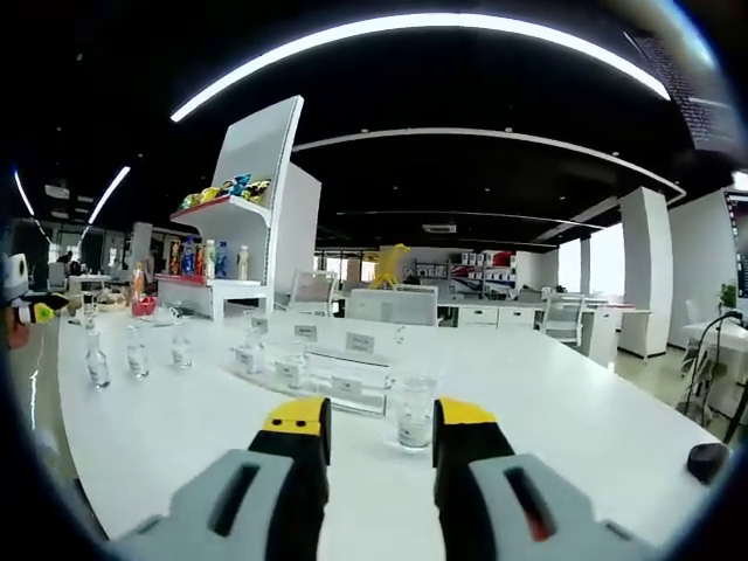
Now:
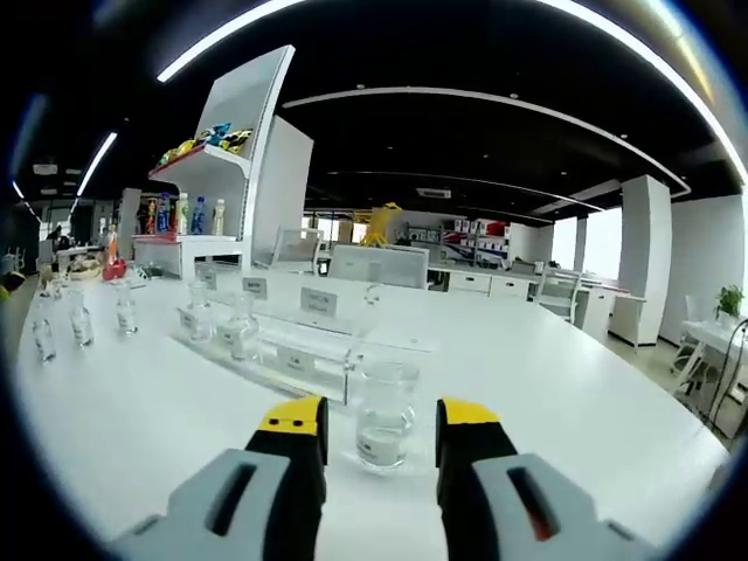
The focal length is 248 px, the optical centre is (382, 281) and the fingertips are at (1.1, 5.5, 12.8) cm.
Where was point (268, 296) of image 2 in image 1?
[318, 339]
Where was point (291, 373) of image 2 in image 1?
[343, 395]
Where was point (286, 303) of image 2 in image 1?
[332, 344]
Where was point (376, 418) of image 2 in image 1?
[412, 413]
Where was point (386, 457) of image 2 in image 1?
[420, 438]
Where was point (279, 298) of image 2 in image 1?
[328, 340]
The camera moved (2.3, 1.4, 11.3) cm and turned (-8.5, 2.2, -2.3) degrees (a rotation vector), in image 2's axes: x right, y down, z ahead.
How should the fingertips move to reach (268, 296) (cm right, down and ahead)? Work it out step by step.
Match in image 1: (318, 339)
Lens distortion: too large to triangulate
Estimated depth ~ 30.5 cm
Right of the camera ~ -15.3 cm
Down from the camera ~ 1.9 cm
From the fingertips = (right, down, depth) - fingertips = (-15.3, 1.9, 30.5) - (1.1, 5.5, 12.8) = (-16.4, -3.6, 17.7) cm
Is that point where the fingertips would close? no
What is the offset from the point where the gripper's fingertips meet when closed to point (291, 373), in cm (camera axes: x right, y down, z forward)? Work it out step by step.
Match in image 1: (343, 395)
Lens distortion: too large to triangulate
Estimated depth ~ 25.5 cm
Right of the camera ~ -10.4 cm
Down from the camera ~ 10.5 cm
From the fingertips = (right, down, depth) - fingertips = (-10.4, 10.5, 25.5) - (1.1, 5.5, 12.8) = (-11.5, 5.0, 12.7) cm
Is that point where the fingertips would close? no
